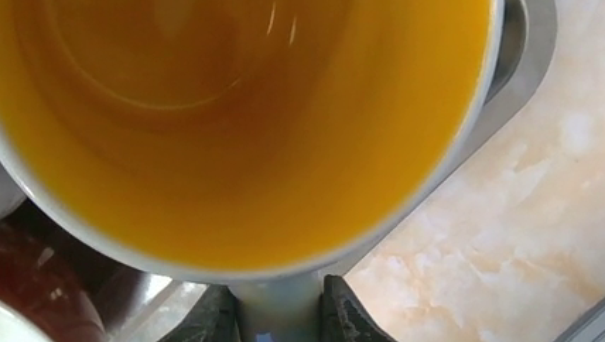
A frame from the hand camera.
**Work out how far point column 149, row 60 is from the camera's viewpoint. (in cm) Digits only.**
17.9

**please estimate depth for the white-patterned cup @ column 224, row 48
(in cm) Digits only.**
18.3

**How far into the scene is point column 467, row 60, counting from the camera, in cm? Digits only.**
10.4

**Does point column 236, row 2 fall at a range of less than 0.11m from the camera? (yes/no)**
no

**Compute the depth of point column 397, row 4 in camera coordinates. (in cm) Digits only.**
12.3

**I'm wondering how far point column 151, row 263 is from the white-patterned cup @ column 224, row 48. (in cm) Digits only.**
10.4

